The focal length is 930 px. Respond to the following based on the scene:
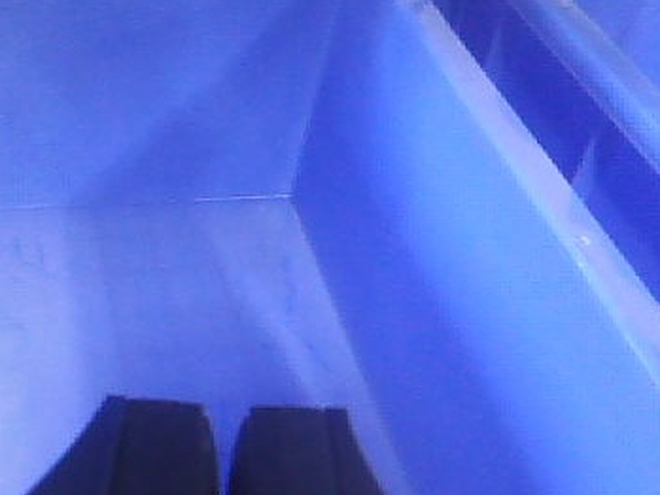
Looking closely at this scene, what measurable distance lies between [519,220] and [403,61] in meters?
0.11

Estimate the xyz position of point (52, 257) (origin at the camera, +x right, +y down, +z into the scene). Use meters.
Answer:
(-0.149, 0.005, 0.492)

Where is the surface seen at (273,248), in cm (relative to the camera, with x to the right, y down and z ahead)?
(-3.2, 0.0, 53.4)

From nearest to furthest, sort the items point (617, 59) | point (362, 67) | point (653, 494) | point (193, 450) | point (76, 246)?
point (193, 450)
point (653, 494)
point (617, 59)
point (362, 67)
point (76, 246)

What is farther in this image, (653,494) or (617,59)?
(617,59)

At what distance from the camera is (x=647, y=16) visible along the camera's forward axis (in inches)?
22.43

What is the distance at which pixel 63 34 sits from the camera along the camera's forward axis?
0.46 meters

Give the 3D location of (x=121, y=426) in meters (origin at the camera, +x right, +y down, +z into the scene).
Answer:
(-0.023, 0.020, 0.102)

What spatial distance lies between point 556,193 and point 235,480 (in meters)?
0.26

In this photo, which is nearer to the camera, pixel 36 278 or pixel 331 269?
pixel 36 278

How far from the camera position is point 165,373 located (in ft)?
1.49

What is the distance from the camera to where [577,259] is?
314 mm

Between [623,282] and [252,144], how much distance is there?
0.893 feet

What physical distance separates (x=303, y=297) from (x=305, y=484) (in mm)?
414

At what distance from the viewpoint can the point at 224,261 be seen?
518 mm

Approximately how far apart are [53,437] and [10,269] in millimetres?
110

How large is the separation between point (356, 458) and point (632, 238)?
330 mm

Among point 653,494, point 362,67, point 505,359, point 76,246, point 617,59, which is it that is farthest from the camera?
point 76,246

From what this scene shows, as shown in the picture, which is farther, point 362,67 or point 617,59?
point 362,67

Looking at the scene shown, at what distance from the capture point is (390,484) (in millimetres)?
429

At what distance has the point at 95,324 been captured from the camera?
0.47 metres

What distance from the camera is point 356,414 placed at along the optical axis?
1.508ft

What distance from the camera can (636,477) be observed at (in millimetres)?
293
